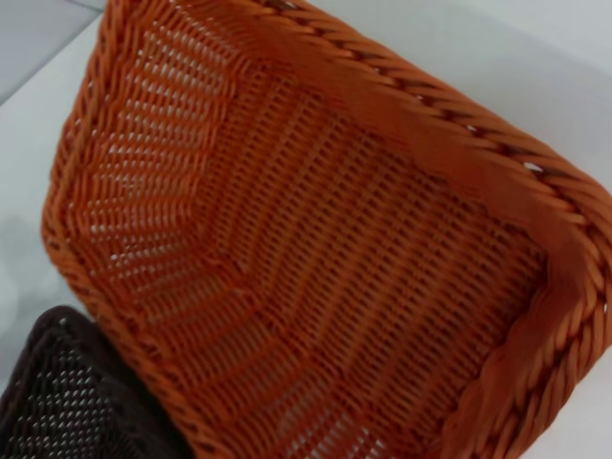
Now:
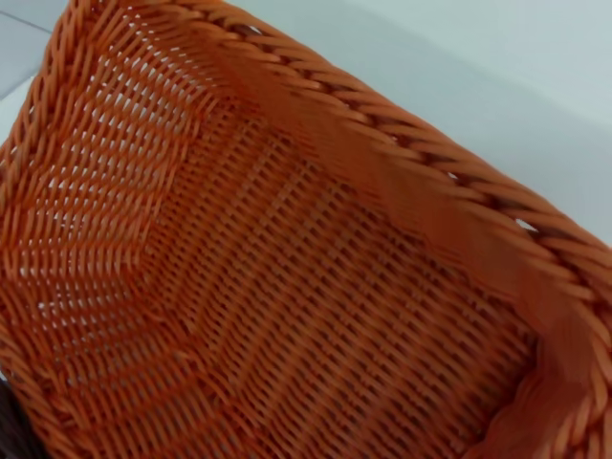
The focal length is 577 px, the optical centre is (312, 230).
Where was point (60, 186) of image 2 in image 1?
[119, 151]
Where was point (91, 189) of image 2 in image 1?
[145, 152]
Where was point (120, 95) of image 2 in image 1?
[165, 65]
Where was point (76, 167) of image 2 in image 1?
[131, 133]
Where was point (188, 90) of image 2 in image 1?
[224, 54]
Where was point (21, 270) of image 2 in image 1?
[92, 227]
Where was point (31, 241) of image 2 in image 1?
[98, 201]
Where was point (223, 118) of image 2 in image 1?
[256, 77]
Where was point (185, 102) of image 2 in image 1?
[221, 66]
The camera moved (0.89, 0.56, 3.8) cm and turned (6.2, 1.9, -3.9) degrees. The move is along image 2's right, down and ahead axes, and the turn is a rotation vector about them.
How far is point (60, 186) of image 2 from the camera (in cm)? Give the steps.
Match in image 1: (119, 151)
Lens distortion: small
Without the rotation = (119, 151) rotated by (-6.2, -1.9, 3.9) degrees = (103, 200)
Disparity in x = 103 - 60 = 43 px
Pixels from centre = 103 - 312 = -209 px
Depth = (focal length * move right - pixels from centre * move ahead) / disparity = (577 * 0.89 - (-209) * 3.8) / 43 = (513.53 - (-794.2)) / 43 = 1307.73 / 43 = 30.4 cm
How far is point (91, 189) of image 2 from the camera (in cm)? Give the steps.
Match in image 1: (145, 152)
Lens distortion: small
Without the rotation = (145, 152) rotated by (-6.2, -1.9, 3.9) degrees = (129, 203)
Disparity in x = 129 - 91 = 38 px
Pixels from centre = 129 - 312 = -183 px
Depth = (focal length * move right - pixels from centre * move ahead) / disparity = (577 * 0.89 - (-183) * 3.8) / 38 = (513.53 - (-695.4)) / 38 = 1208.93 / 38 = 31.8 cm
